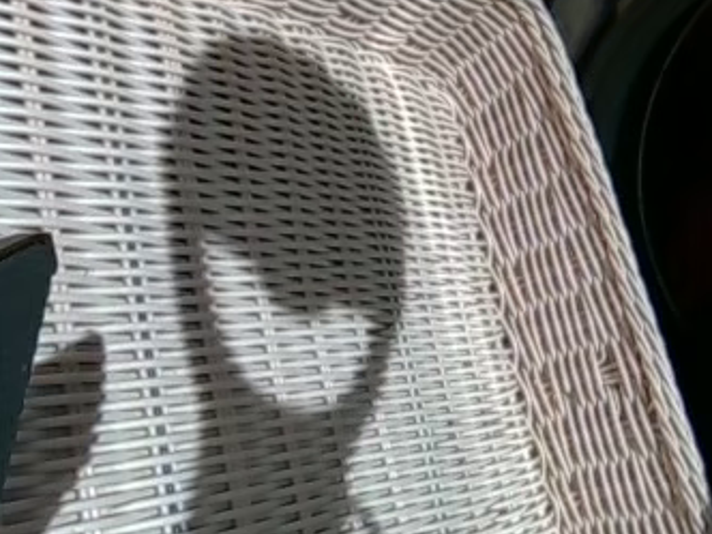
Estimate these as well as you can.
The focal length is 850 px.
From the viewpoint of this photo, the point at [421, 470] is 13.0 inches away.
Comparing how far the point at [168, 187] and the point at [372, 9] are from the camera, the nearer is the point at [168, 187].
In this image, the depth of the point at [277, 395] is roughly 11.1 inches.
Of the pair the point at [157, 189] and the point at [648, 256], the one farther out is the point at [648, 256].
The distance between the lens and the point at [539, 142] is 16.0 inches.
